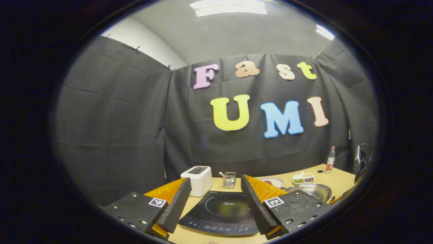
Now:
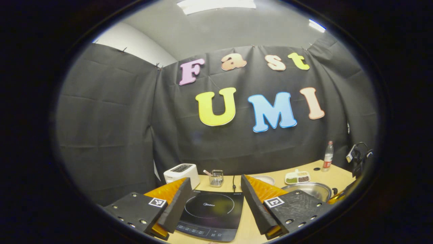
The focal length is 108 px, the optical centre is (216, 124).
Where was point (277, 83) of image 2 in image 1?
[287, 92]
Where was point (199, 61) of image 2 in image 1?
[213, 66]
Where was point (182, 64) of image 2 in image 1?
[196, 68]
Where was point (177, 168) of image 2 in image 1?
[192, 170]
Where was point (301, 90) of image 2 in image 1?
[308, 100]
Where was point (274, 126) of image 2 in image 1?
[283, 133]
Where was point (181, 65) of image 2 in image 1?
[195, 69]
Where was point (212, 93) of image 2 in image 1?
[227, 99]
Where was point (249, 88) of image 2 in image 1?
[262, 96]
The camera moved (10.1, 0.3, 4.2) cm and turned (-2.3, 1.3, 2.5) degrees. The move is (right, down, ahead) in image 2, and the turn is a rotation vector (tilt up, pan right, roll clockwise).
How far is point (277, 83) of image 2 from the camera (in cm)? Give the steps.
Match in image 1: (287, 92)
Lens distortion: too large to triangulate
Estimated depth ≈ 79.3 cm
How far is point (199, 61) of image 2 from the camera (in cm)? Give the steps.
Match in image 1: (213, 66)
Lens distortion: too large to triangulate
Estimated depth ≈ 106.3 cm
